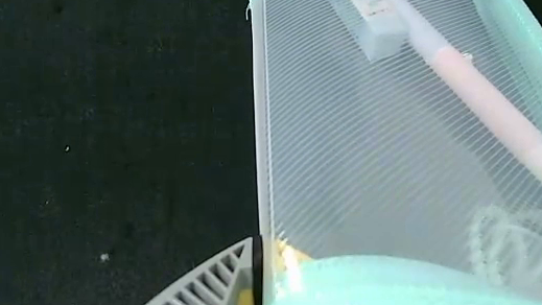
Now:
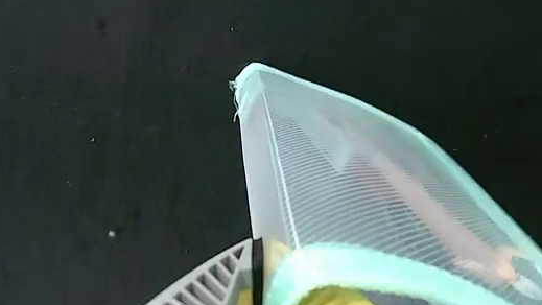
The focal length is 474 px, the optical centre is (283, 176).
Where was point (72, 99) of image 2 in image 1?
[36, 102]
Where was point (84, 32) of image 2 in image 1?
[38, 20]
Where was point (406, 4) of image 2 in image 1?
out of view
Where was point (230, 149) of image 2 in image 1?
[230, 137]
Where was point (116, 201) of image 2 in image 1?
[104, 216]
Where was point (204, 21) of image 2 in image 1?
out of view
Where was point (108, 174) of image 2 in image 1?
[90, 186]
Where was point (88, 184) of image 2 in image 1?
[69, 201]
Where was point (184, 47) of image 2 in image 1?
[158, 20]
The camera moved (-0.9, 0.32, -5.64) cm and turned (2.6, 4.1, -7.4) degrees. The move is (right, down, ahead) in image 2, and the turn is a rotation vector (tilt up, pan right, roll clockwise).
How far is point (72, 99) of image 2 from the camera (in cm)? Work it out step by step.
In image 1: (36, 102)
Lens distortion: small
With the camera's turn undone = (36, 102) rotated by (-2.6, -4.1, 7.4) degrees = (4, 87)
Shift in x = 4 - 72 = -68 px
Pixels from centre = 4 - 283 = -279 px
Depth = (focal length * move right - pixels from centre * move ahead) / shift = (474 * (-0.9) - (-279) * (-5.64)) / (-68) = (-426.6 - 1573.56) / (-68) = -2000.16 / (-68) = 29.4 cm
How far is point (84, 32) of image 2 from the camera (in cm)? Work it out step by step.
In image 1: (38, 20)
Lens distortion: small
With the camera's turn undone = (38, 20) rotated by (-2.6, -4.1, 7.4) degrees = (19, 5)
Shift in x = 19 - 84 = -65 px
Pixels from centre = 19 - 283 = -264 px
Depth = (focal length * move right - pixels from centre * move ahead) / shift = (474 * (-0.9) - (-264) * (-5.64)) / (-65) = (-426.6 - 1488.96) / (-65) = -1915.56 / (-65) = 29.5 cm
